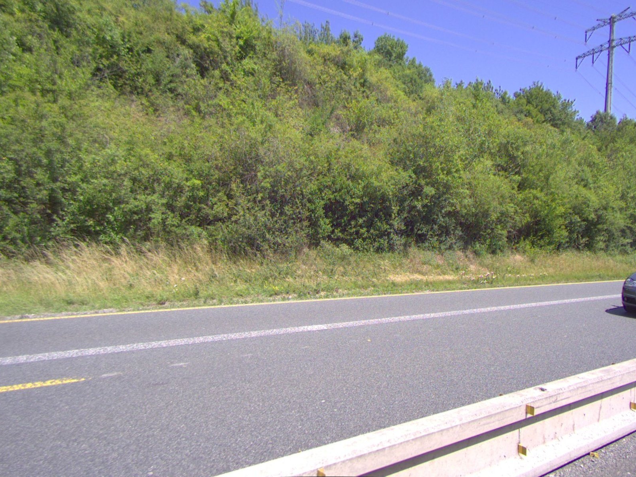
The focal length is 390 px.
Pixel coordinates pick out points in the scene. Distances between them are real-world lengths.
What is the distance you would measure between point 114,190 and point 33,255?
2.49 m

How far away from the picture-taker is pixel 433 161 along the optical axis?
50.4 ft

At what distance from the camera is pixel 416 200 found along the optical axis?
51.8ft

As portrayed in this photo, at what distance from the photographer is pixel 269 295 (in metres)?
9.92

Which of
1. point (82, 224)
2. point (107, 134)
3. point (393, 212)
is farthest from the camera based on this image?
point (393, 212)

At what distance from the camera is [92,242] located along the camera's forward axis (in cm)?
1086

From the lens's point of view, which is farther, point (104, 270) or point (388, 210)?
point (388, 210)

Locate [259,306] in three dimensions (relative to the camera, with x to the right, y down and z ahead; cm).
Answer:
(-121, 138, 824)

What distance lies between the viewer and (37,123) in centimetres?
1000

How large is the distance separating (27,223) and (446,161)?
49.8 feet

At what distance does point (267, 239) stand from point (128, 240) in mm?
4201

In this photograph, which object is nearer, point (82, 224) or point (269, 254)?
point (82, 224)

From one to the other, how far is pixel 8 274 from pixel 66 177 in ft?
8.45

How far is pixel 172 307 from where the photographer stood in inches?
312

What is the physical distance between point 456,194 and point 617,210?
1549 centimetres

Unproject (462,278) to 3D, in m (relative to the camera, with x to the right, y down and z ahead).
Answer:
(5.25, 1.40, 14.06)

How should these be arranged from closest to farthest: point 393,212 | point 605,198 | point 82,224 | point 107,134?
point 82,224, point 107,134, point 393,212, point 605,198

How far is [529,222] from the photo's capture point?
20.7 m

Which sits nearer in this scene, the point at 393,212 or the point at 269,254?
the point at 269,254

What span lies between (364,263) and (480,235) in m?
7.81

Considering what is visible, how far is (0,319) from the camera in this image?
674 cm

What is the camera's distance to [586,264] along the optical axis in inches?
792

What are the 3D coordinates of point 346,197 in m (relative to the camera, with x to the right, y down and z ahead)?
(1.07, -1.44, 14.48)
